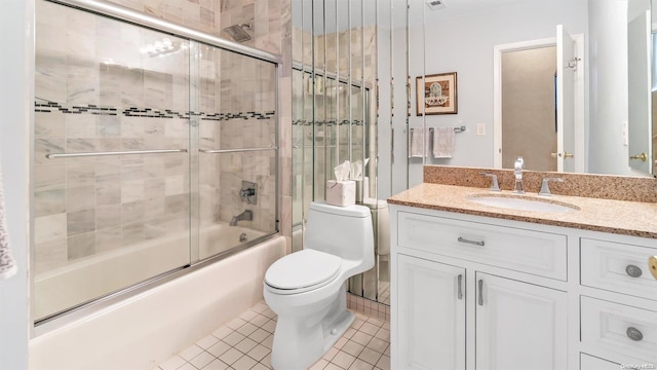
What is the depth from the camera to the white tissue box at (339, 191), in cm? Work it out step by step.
Edge pixels: (326, 192), (356, 192)
Physical span across the line of sight ≈ 17.5 cm
Span in the image = 356 − 326 = 30 px
Focal length ≈ 340 px
Depth = focal length × physical span ÷ span in the image = 340 × 17.5 ÷ 30 = 198.3 cm
